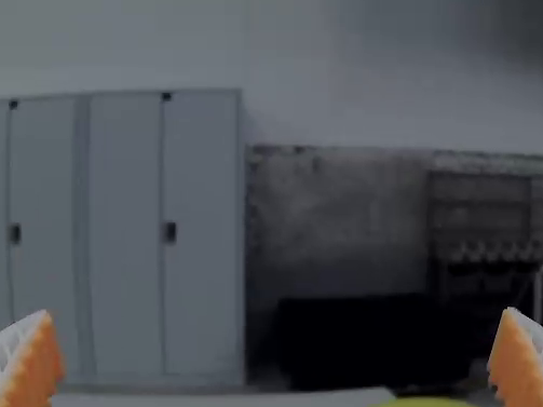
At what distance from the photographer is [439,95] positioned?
3.99 meters

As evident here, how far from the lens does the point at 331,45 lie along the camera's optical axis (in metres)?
3.86

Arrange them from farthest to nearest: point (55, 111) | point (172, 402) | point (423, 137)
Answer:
1. point (423, 137)
2. point (55, 111)
3. point (172, 402)

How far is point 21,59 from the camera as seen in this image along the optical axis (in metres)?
3.56

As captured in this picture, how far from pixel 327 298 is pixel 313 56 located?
1.62 metres

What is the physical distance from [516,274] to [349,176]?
4.565 feet

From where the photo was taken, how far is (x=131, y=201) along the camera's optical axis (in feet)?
11.26

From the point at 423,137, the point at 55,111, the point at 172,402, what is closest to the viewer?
the point at 172,402

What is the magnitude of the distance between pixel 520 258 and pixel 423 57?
156.8 centimetres

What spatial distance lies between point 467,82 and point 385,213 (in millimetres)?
1137

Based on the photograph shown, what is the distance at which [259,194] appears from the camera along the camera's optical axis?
396.1 centimetres

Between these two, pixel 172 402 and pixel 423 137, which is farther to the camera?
pixel 423 137

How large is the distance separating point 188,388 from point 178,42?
2178 millimetres

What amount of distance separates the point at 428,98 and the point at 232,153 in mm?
1489

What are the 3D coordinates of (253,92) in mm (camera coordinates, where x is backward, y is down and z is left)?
(-3816, -721, 118)

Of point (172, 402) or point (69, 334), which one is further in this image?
point (69, 334)

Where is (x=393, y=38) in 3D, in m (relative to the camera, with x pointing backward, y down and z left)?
(-3.920, -1.153, -0.844)

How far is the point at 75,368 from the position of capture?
3.42 m

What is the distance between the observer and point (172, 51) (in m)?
3.71

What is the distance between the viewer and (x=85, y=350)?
343.4 cm

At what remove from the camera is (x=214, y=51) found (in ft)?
12.31

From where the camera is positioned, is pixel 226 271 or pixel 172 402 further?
pixel 226 271

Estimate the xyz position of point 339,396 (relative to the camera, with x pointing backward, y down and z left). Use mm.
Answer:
(-1181, 399, -142)
